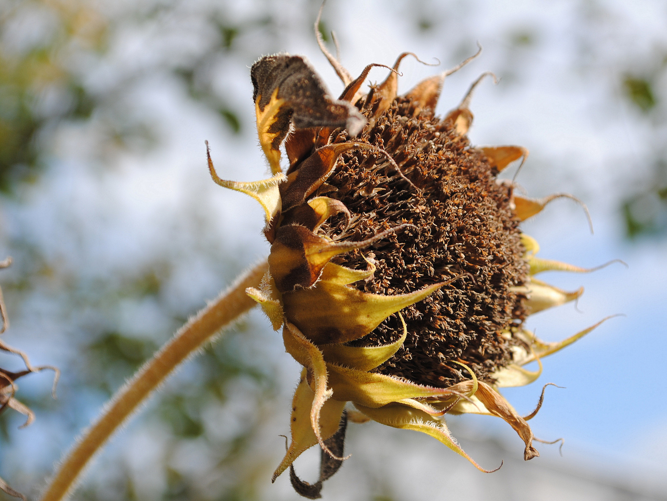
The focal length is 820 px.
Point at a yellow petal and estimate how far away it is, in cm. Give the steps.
Position in the image: (343, 311)
Edges: (285, 315), (441, 285)
Size in pixels = sqrt((441 - 285)**2 + (315 - 285)**2) = 159 px
Actual size ~ 4.8 cm
Distance from the camera = focal length * actual size / size in pixels = 820 * 4.8 / 159 = 24.8 cm
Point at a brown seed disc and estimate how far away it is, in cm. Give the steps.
Position in the image: (432, 246)
Edges: (392, 104), (480, 378)
Size in pixels = sqrt((480 - 392)**2 + (378 - 104)**2) = 288 px
Actual size ~ 9.5 cm
Distance from the camera = focal length * actual size / size in pixels = 820 * 9.5 / 288 = 27.0 cm
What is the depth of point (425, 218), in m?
0.264
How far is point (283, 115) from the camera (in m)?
0.250
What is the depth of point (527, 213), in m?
0.335
